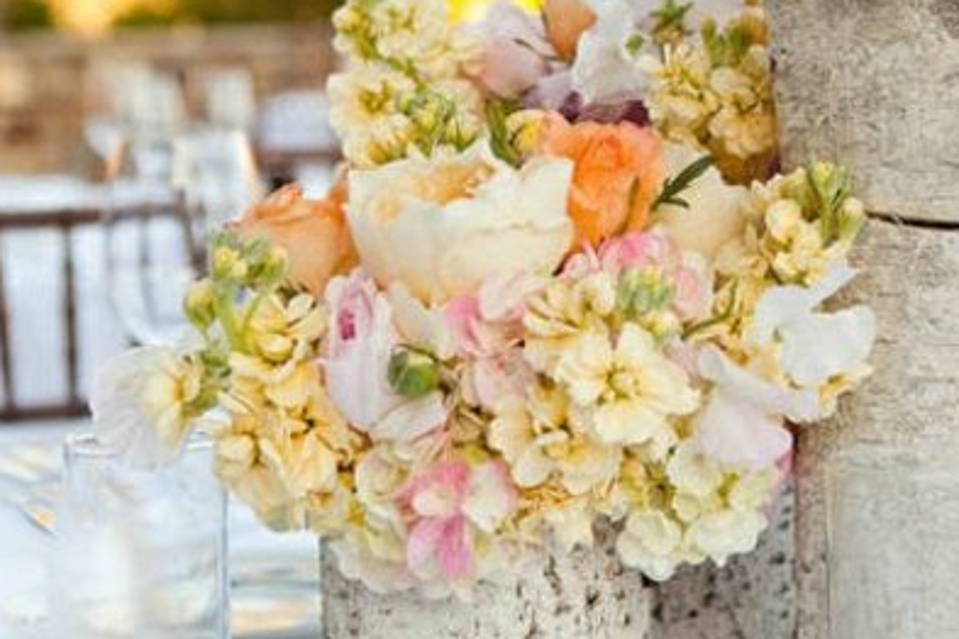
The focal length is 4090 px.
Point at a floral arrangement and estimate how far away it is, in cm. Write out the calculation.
Location: (525, 279)
Endpoints: (233, 484), (767, 110)
Size in pixels = √((767 - 233)² + (484 - 110)²) = 652 px
True size ≈ 23.6 cm
Distance = focal length × true size / size in pixels = 4090 × 23.6 / 652 = 148.0 cm
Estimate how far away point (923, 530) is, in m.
1.44
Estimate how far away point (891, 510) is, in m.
1.44
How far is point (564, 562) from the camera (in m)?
1.50
